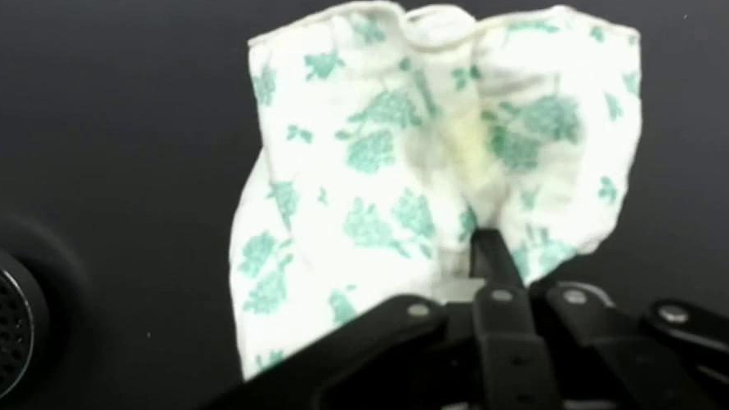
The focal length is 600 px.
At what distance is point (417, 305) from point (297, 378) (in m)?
0.032

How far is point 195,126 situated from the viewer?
0.344 m

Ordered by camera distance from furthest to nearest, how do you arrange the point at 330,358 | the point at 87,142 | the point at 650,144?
the point at 87,142
the point at 650,144
the point at 330,358

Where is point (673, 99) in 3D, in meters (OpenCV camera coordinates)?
(0.171, -0.059, 0.324)

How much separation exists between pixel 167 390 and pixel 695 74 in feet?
1.159

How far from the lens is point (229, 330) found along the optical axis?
0.356 m

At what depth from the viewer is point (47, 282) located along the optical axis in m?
0.361

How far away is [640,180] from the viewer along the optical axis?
0.330 m

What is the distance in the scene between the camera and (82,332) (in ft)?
1.192

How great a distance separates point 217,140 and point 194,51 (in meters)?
0.050

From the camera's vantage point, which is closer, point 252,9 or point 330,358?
point 330,358

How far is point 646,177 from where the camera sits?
0.330 m

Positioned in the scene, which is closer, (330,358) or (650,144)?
(330,358)

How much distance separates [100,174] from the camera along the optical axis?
13.84 inches

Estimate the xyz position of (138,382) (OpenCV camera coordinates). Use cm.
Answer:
(-13.4, 10.6, 36.4)

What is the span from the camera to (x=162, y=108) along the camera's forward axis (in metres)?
0.345

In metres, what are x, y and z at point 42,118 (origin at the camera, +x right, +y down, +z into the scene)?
(-0.182, -0.049, 0.350)

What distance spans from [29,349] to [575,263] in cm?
30.2

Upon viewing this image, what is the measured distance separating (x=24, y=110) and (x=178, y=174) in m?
0.094

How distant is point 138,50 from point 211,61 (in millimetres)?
41

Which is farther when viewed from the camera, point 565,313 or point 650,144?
point 650,144

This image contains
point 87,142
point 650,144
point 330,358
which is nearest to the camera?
point 330,358

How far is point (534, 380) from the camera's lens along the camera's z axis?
9.2 cm
